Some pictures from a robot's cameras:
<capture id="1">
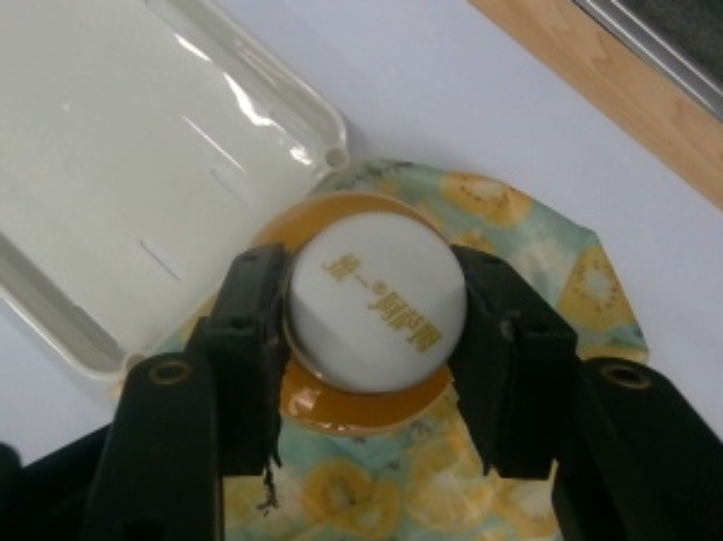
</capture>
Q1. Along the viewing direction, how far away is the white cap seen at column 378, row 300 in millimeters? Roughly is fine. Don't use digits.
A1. Ninety-two millimetres

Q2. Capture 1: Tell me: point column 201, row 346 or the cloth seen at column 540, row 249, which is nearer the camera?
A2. Point column 201, row 346

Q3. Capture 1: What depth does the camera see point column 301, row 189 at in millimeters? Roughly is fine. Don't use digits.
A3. Three hundred thirty-eight millimetres

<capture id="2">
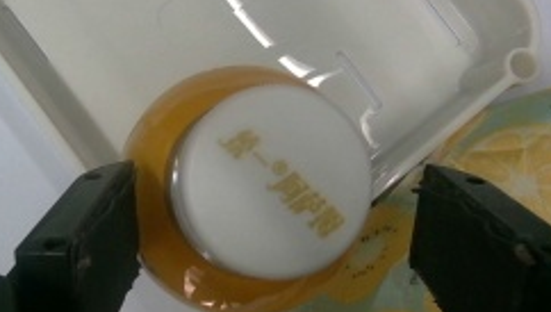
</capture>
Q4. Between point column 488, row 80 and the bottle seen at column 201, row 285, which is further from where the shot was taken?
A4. Point column 488, row 80

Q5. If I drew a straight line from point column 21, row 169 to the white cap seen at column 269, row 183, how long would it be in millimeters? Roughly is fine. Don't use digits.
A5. One hundred seventy-seven millimetres

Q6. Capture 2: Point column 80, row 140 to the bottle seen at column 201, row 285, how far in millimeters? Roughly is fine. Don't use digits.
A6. One hundred forty millimetres

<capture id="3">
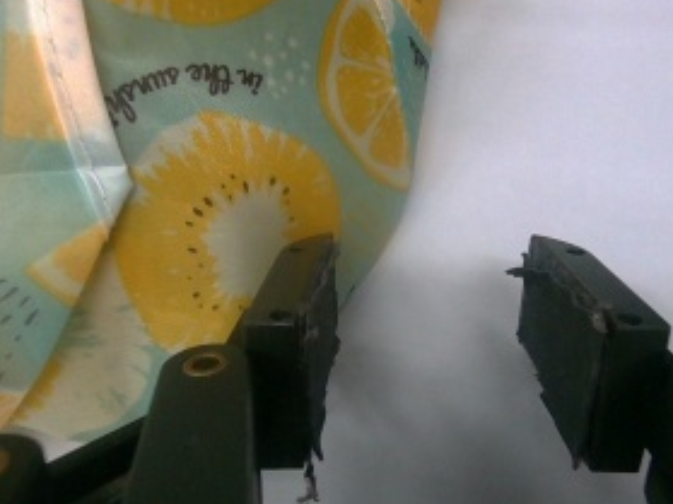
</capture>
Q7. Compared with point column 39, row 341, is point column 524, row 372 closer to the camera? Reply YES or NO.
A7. NO

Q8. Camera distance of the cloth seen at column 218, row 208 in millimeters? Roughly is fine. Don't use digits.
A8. Ninety-three millimetres

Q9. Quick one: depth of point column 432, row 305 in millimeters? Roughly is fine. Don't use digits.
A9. One hundred eighteen millimetres

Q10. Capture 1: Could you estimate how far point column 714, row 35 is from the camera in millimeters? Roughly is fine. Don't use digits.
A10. One thousand one hundred sixty-nine millimetres

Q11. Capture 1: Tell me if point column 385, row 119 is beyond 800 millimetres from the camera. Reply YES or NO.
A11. NO

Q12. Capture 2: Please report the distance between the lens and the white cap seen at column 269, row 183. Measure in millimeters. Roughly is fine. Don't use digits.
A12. Ninety-seven millimetres

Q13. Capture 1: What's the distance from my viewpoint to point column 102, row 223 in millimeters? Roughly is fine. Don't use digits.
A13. Three hundred fourteen millimetres

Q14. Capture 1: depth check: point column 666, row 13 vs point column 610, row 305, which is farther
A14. Point column 666, row 13

